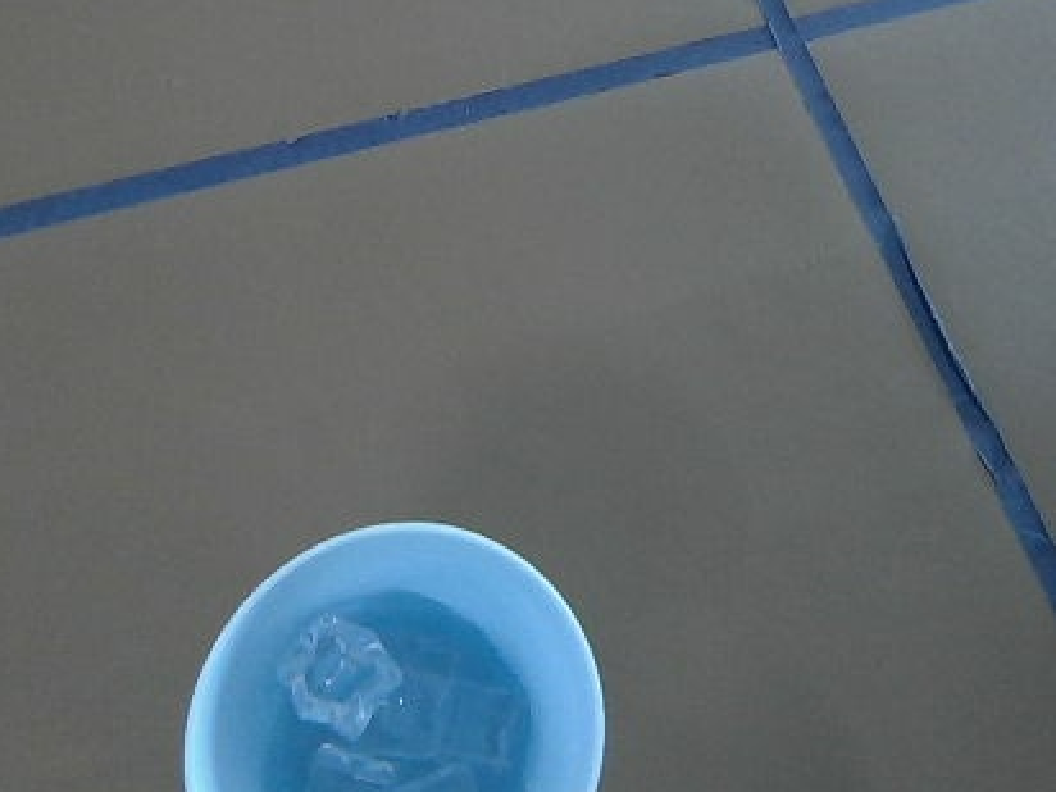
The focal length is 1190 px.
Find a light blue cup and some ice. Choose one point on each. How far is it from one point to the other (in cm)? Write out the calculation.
Light blue cup: pixel (449, 567), depth ≈ 24.8 cm
Ice: pixel (342, 672), depth ≈ 26.3 cm
Difference across the image ≈ 3.8 cm
Depth difference = 26.3 - 24.8 = 1.5 cm
Total distance = √(difference across the image² + depth difference²) = √(3.8² + 1.5²) = 4.1 cm
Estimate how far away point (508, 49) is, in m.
0.39
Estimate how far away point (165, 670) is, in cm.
29.6
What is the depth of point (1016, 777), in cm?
31.6
